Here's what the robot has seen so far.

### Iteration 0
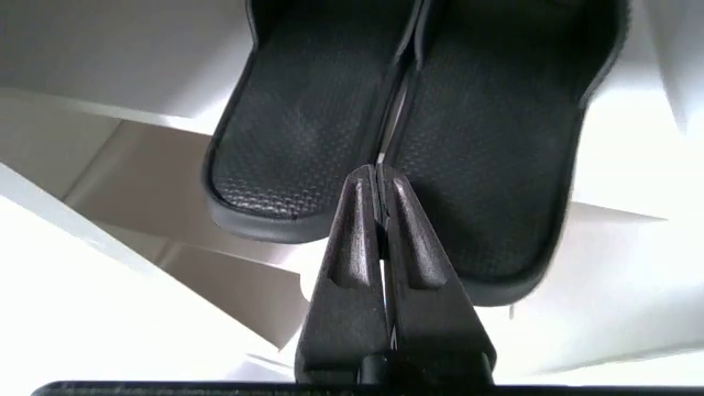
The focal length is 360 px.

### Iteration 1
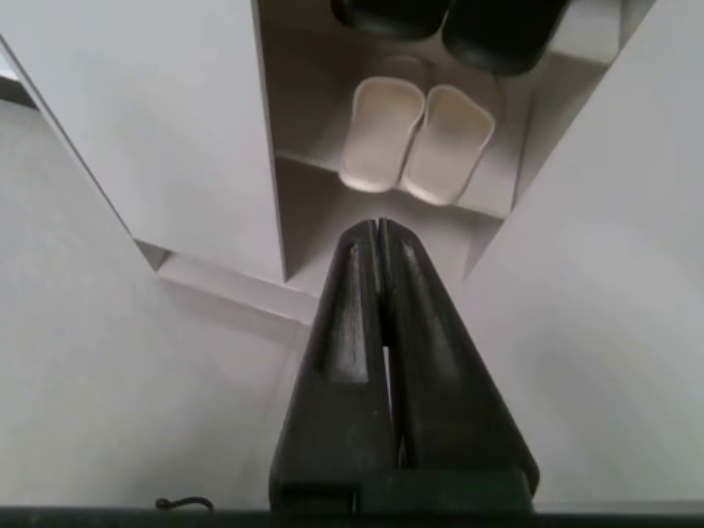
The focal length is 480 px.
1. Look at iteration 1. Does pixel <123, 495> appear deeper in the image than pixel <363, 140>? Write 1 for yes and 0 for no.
1
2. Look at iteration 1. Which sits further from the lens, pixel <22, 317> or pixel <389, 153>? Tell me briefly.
From the camera's viewpoint, the farther of pixel <389, 153> and pixel <22, 317> is pixel <22, 317>.
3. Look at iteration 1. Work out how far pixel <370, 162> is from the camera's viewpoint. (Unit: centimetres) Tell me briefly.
Pixel <370, 162> is at a depth of 56.7 centimeters.
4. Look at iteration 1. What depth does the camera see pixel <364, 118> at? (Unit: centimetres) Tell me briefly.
From the lens, pixel <364, 118> is about 59.3 centimeters away.
